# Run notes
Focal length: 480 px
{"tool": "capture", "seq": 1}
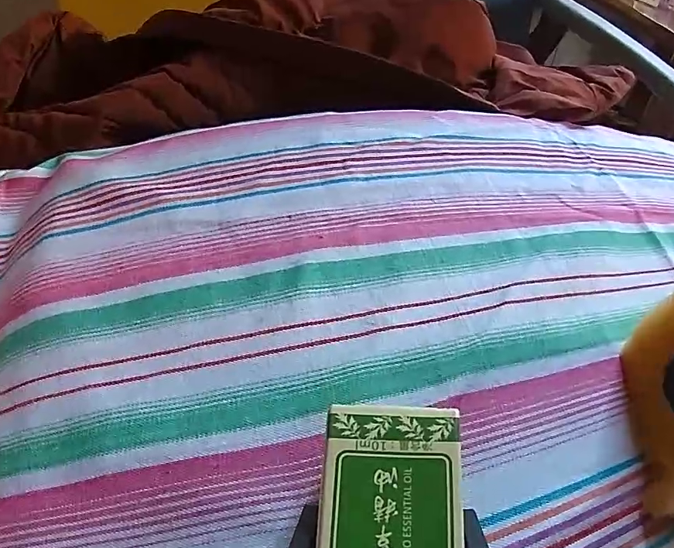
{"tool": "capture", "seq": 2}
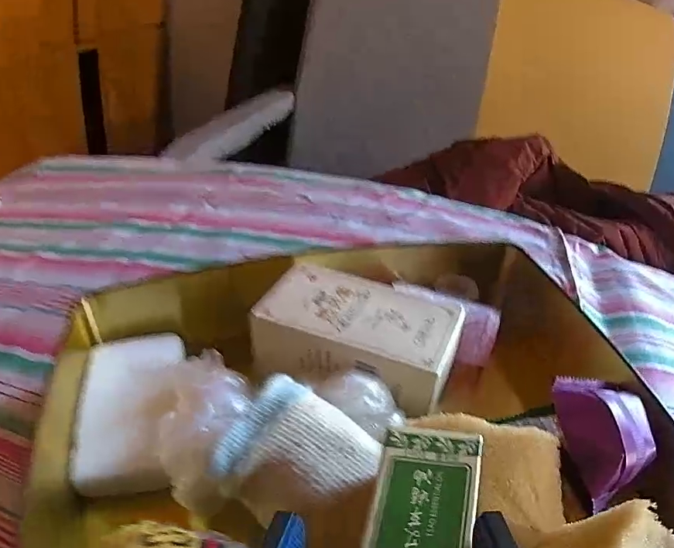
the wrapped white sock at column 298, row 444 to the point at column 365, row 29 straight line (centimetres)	94
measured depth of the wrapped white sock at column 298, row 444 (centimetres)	16
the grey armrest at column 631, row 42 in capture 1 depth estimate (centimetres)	55
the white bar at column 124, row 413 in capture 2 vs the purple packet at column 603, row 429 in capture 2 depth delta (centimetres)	5
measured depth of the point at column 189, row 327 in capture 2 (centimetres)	28
